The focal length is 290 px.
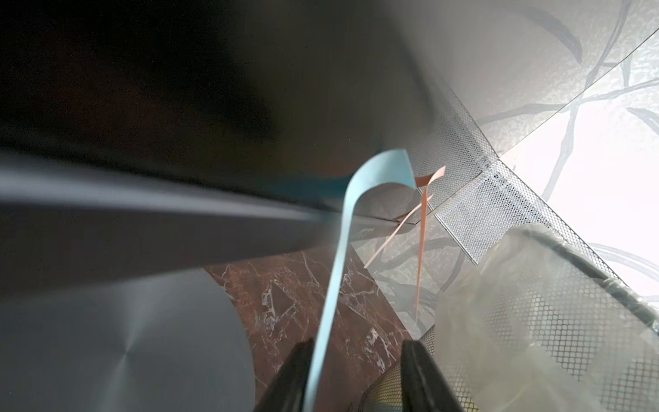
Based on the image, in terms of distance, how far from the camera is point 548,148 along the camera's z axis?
638mm

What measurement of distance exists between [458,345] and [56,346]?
269mm

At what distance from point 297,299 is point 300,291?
2.0 cm

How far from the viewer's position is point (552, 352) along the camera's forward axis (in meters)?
0.190

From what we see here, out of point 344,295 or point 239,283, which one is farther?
point 344,295

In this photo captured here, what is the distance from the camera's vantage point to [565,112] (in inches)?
24.86

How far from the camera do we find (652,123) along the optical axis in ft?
1.819

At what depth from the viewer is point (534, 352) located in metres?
0.195

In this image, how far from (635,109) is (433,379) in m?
0.858

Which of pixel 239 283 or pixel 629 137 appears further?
pixel 629 137

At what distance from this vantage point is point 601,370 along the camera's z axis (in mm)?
170

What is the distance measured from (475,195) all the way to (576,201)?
0.689 feet

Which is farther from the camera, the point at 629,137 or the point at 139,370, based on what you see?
the point at 629,137

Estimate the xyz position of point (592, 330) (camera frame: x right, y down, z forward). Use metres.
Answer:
(0.176, 0.078, 0.180)

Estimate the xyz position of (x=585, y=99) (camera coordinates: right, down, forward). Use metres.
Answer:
(0.607, -0.236, 0.617)

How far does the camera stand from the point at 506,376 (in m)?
0.201

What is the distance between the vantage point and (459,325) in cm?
25.4

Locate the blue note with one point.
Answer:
(331, 296)
